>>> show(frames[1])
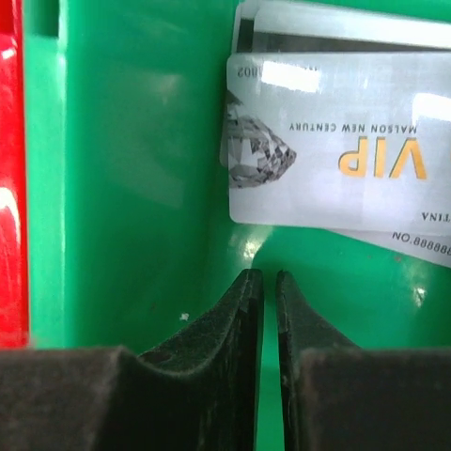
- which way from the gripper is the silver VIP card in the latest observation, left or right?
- Right.
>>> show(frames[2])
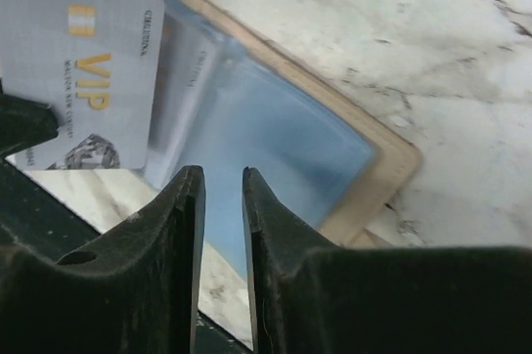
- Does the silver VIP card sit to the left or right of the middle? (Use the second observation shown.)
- Left.
